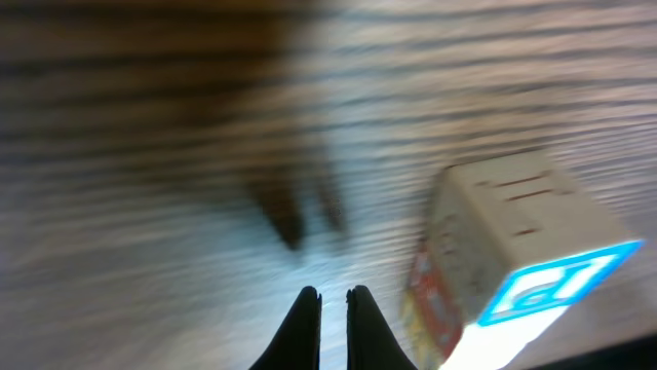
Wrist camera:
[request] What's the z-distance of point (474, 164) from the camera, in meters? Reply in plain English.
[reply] Measured from the camera, point (474, 164) is 0.084 m away.
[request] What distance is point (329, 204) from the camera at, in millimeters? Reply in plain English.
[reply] The estimated depth of point (329, 204) from the camera is 83 mm.
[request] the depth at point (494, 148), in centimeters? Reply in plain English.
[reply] Point (494, 148) sits 8.3 cm from the camera.
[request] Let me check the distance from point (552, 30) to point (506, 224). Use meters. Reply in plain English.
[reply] The real-world distance between point (552, 30) and point (506, 224) is approximately 0.039 m.
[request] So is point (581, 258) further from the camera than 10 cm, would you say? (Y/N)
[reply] N
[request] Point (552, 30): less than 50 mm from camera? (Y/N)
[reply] N
